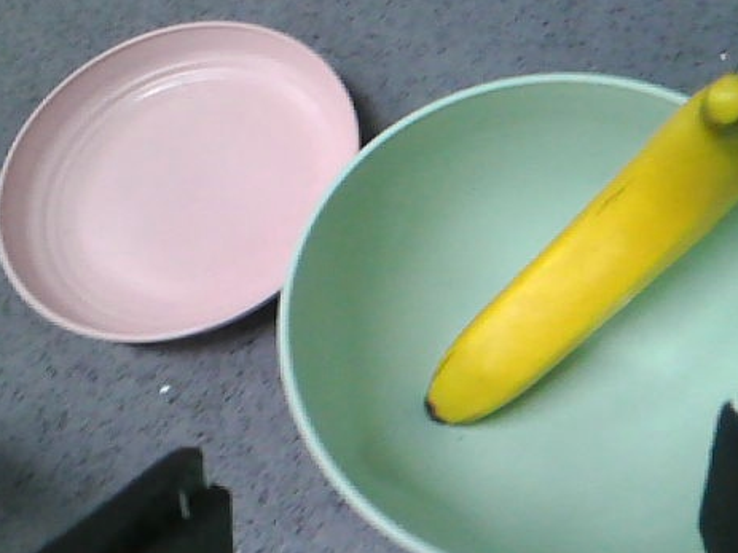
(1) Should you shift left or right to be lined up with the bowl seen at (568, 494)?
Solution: right
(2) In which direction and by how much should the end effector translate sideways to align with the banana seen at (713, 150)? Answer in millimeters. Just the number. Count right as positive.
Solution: +82
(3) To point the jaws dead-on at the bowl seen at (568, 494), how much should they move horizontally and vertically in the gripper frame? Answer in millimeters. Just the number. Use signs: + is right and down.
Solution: [+43, +110]
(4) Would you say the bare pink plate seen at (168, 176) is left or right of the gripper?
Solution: left
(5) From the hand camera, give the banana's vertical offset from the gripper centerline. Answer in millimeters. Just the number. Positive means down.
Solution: -22
